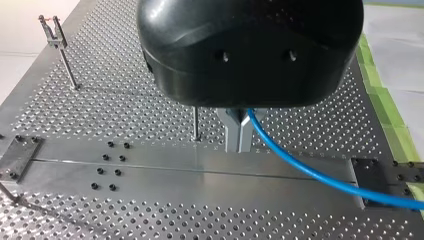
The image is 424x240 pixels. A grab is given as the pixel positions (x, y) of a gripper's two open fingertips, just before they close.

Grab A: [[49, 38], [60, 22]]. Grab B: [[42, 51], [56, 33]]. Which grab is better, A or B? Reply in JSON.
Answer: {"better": "A", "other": "finger_hits_object"}

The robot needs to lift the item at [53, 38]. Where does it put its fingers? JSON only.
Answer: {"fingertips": [[33, 35], [72, 25]]}

